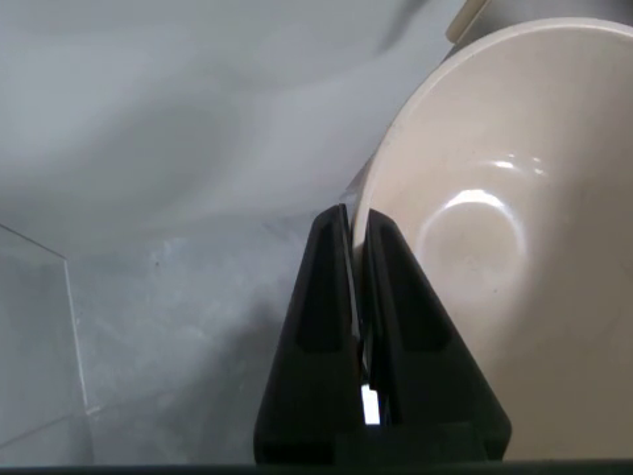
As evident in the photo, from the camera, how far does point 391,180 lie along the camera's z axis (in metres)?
0.134

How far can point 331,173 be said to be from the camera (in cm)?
51.1

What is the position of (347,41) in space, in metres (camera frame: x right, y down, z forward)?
(0.018, -0.113, 0.250)

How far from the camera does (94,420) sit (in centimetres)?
63.2

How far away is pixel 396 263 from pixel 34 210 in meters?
0.385

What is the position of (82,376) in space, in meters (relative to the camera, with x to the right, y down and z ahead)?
(-0.349, 0.207, 0.642)

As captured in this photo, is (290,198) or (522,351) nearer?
(522,351)

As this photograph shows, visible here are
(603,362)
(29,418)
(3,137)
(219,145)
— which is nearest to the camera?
(603,362)

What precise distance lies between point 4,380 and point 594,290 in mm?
515

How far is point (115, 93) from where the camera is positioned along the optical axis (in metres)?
0.240

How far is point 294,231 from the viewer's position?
75.7 cm

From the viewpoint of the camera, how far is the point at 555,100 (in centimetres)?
14.4

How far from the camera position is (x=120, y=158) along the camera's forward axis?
319 millimetres

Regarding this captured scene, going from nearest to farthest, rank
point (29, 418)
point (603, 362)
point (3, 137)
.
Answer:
point (603, 362), point (3, 137), point (29, 418)

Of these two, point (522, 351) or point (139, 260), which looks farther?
point (139, 260)

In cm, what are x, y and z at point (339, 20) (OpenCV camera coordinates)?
(1.2, -11.6, 23.0)

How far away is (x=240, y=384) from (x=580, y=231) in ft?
2.012

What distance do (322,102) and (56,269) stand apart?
1.668 feet

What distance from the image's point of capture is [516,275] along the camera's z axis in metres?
0.172

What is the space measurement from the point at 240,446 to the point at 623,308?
63.3 centimetres

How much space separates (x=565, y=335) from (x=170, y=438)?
25.02 inches

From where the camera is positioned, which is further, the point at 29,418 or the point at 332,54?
the point at 29,418

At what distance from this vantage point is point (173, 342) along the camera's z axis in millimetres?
677
